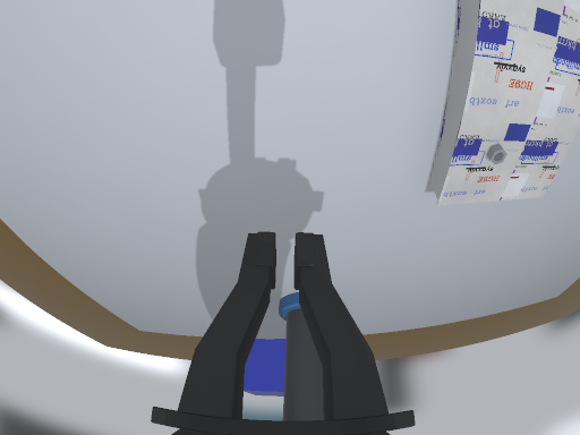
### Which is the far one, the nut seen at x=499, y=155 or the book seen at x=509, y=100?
the nut

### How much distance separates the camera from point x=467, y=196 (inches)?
7.8 inches

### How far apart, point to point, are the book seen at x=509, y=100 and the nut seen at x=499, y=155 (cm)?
4.4 centimetres

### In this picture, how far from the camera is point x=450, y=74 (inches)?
5.8 inches

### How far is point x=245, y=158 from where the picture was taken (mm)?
209 millimetres

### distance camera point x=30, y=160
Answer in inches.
7.9 inches

